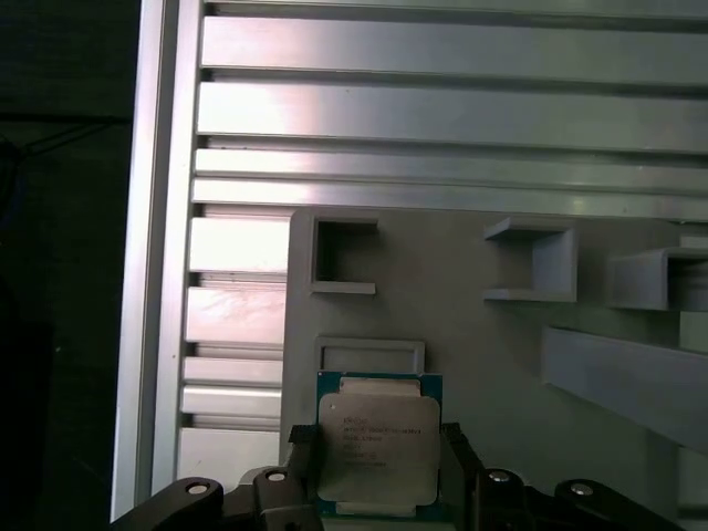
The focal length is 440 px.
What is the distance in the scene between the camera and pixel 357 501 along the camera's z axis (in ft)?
0.50

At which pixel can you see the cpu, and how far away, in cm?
(376, 448), 15.1 cm

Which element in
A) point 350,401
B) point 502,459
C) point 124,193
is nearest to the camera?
point 350,401

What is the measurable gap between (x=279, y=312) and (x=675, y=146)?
24.7 cm

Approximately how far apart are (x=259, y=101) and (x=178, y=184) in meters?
0.07

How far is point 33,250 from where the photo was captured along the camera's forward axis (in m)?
1.11

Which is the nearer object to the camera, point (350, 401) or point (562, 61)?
point (350, 401)

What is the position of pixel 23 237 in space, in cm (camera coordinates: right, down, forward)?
(-83.8, -8.4, 110.8)

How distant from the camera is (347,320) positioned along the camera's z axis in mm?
241

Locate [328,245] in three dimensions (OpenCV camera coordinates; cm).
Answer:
(-1.3, -1.4, 23.9)

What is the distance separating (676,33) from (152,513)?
34.1cm

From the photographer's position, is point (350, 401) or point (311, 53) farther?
point (311, 53)

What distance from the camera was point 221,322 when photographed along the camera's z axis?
0.819 feet

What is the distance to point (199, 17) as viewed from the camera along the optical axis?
257mm

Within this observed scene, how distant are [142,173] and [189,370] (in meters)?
0.12

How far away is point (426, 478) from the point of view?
150 mm

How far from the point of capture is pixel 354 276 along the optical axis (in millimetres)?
243

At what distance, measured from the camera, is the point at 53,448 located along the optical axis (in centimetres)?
107.3
